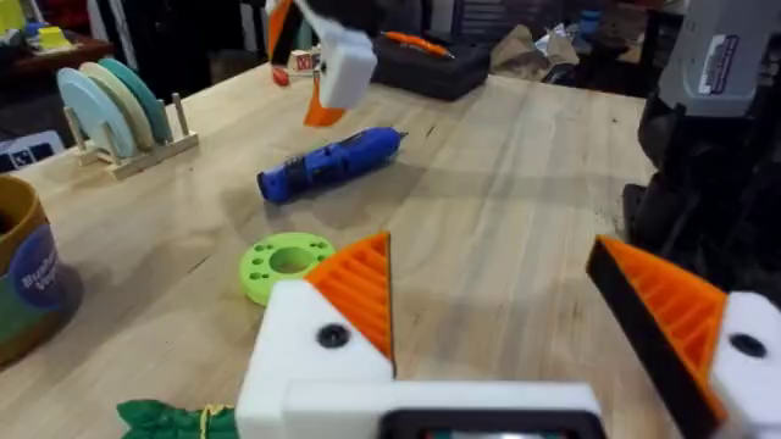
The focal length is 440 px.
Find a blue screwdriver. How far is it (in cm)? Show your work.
Pixel: (330, 165)
Edges: (326, 145), (340, 182)
Apparent span = sqrt((340 - 326)**2 + (182 - 145)**2) = 40 px
Physical span ~ 4.7 cm
Distance = focal length * physical span / apparent span = 440 * 4.7 / 40 = 51.7 cm
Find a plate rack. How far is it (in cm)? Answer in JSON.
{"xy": [156, 155], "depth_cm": 57.2}
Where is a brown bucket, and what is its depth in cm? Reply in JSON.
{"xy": [25, 287], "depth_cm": 30.9}
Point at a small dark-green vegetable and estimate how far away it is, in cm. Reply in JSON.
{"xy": [171, 420], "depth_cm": 27.6}
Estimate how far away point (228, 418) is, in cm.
27.7
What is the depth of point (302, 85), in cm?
84.1
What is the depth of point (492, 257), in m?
0.445
